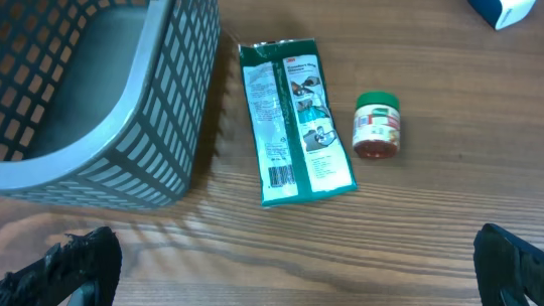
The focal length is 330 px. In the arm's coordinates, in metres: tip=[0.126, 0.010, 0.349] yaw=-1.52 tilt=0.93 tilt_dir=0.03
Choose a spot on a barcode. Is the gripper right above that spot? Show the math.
Barcode: pixel (280, 173)
Where the gripper would land: (296, 284)
Offset right in the picture: about -0.027 m
Offset up in the picture: about 0.146 m
Picture right, in the arm's axes = (cos(yaw), sin(yaw)) = (cos(-1.52), sin(-1.52)) = (0.051, -0.999)
Picture up, in the arm's axes = (-sin(yaw), cos(yaw)) = (0.999, 0.051)
Move = offset right * picture right + offset up * picture up = -0.027 * (0.051, -0.999) + 0.146 * (0.999, 0.051) = (0.144, 0.034) m
Target = tip + move = (0.126, 0.010) + (0.144, 0.034) = (0.270, 0.044) m
Length of the move = sqrt(0.144^2 + 0.034^2) = 0.148 m
Lined up (within 0.02 m)? 0.148 >= 0.02, so no
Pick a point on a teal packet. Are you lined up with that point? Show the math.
Teal packet: pixel (302, 159)
Where the gripper would land: (296, 284)
Offset right in the picture: about 0.006 m
Offset up in the picture: about 0.168 m
Picture right, in the arm's axes = (cos(yaw), sin(yaw)) = (cos(-1.52), sin(-1.52)) = (0.051, -0.999)
Picture up, in the arm's axes = (-sin(yaw), cos(yaw)) = (0.999, 0.051)
Move = offset right * picture right + offset up * picture up = 0.006 * (0.051, -0.999) + 0.168 * (0.999, 0.051) = (0.168, 0.003) m
Target = tip + move = (0.126, 0.010) + (0.168, 0.003) = (0.294, 0.013) m
Length of the move = sqrt(0.168^2 + 0.003^2) = 0.168 m
Lined up (within 0.02 m)? 0.168 >= 0.02, so no
